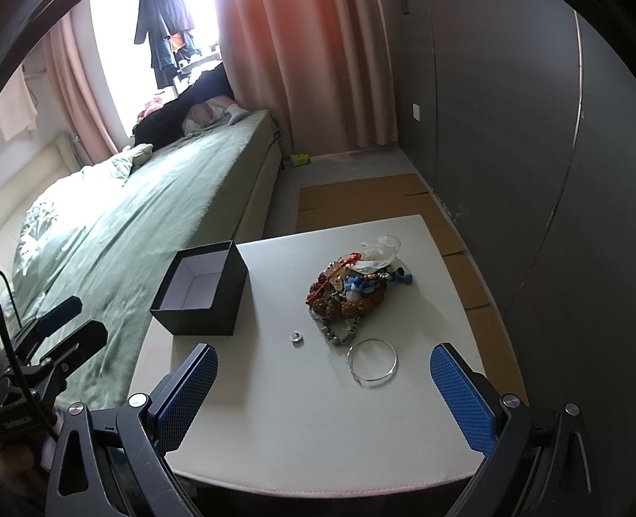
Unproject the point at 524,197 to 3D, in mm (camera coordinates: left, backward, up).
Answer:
(-519, -486, 164)

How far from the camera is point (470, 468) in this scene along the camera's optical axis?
0.457 feet

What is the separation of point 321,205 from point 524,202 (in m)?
0.936

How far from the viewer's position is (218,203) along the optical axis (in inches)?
26.25

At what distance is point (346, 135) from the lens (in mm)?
1546

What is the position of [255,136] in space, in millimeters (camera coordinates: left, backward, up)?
(290, -1079, 566)

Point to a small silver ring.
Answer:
(296, 336)

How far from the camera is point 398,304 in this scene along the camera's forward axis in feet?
0.936

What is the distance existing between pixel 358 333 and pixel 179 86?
105.29 inches

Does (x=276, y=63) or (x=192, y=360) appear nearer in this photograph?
(x=192, y=360)

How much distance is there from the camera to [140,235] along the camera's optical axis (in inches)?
22.25

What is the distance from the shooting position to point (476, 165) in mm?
708

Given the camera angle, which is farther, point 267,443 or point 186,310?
point 186,310

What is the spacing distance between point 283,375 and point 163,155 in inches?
62.26

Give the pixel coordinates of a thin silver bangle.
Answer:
(373, 362)

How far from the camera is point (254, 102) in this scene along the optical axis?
1415mm

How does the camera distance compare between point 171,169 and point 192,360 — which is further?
point 171,169

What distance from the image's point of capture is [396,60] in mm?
1135

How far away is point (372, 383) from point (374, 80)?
5.345 ft
